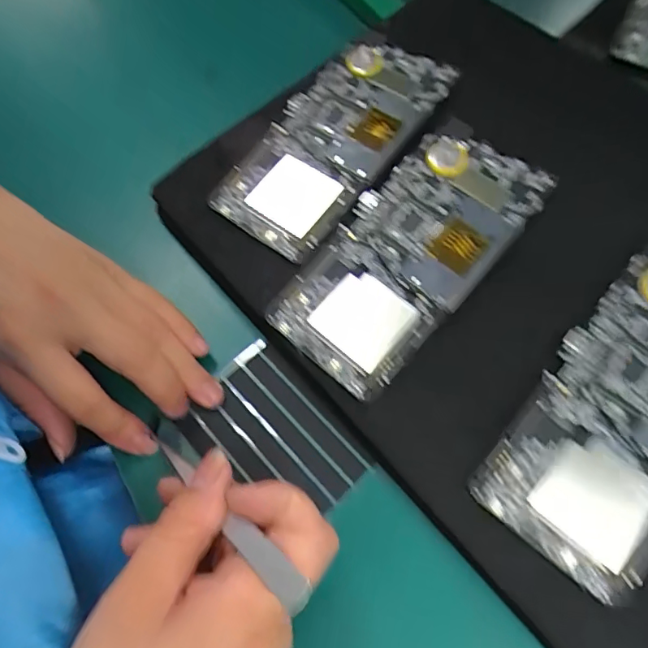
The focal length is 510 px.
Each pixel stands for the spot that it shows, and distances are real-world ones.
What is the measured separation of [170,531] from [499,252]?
0.195m

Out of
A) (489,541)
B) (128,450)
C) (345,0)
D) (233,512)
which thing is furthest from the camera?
(345,0)

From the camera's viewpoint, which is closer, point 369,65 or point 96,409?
point 96,409

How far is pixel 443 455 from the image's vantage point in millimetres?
236

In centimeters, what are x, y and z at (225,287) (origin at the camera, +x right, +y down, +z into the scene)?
(-5.8, -2.2, 30.0)

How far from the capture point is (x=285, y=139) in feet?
1.026

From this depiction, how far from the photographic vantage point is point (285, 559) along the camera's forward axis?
17.8cm

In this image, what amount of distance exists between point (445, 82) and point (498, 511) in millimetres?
245

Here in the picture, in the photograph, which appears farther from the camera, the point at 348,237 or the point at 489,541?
the point at 348,237

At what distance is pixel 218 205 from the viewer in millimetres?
300

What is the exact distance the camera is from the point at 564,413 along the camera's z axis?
0.231 metres

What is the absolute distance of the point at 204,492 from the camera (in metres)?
0.197

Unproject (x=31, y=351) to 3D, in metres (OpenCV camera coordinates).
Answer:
(-0.136, 0.013, 0.237)

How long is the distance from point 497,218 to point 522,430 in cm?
10.9

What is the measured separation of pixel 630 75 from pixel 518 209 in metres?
0.143

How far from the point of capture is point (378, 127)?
0.980ft

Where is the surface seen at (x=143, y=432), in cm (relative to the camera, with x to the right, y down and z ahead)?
(-9.3, 5.6, 26.2)

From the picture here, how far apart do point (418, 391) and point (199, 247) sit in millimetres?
150

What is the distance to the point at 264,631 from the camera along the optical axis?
0.167m

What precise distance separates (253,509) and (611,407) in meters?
0.162

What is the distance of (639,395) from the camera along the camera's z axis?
0.745ft

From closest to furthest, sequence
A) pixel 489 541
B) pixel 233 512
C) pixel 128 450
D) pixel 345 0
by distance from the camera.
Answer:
pixel 233 512 < pixel 489 541 < pixel 128 450 < pixel 345 0
